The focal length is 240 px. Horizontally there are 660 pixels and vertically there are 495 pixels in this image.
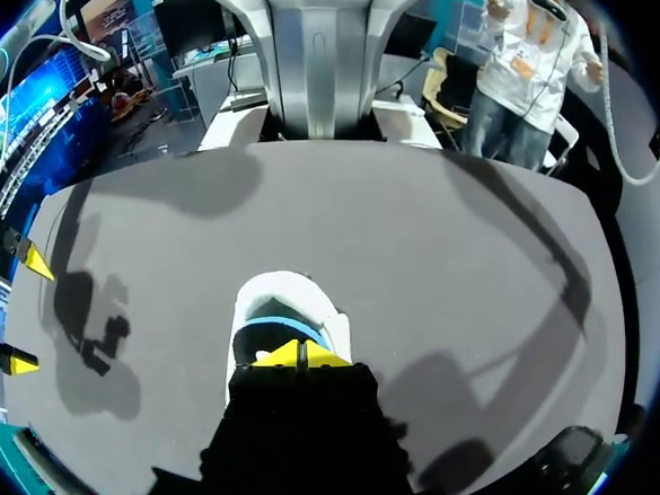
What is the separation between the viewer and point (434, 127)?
148.4cm

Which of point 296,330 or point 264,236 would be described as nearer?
point 296,330

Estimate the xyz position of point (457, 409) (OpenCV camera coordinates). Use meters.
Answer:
(0.135, 0.164, 0.177)

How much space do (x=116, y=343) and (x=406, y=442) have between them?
34.3 cm

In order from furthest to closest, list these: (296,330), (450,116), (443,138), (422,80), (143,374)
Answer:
(443,138), (450,116), (422,80), (143,374), (296,330)

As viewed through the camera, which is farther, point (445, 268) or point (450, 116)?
point (450, 116)

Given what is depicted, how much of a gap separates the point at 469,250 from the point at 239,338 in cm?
27.4

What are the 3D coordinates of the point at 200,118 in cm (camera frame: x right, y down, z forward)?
(-113.4, -117.0, 168.4)

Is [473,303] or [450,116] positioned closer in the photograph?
[473,303]

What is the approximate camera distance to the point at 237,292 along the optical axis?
0.23m

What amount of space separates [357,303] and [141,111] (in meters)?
3.52

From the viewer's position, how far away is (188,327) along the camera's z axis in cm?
20.8

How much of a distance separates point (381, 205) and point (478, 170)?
217 mm

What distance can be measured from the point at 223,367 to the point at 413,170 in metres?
0.35

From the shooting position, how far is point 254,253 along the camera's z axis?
0.831ft

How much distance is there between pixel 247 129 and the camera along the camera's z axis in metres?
0.71

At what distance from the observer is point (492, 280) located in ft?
0.81

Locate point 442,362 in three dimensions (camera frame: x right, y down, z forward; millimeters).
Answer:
(117, 115, 203)

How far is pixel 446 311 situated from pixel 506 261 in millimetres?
130

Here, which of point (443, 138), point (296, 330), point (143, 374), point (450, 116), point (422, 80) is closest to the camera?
point (296, 330)

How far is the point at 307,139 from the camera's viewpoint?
2.221 feet

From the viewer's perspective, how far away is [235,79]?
2.573 feet

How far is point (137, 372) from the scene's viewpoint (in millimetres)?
174
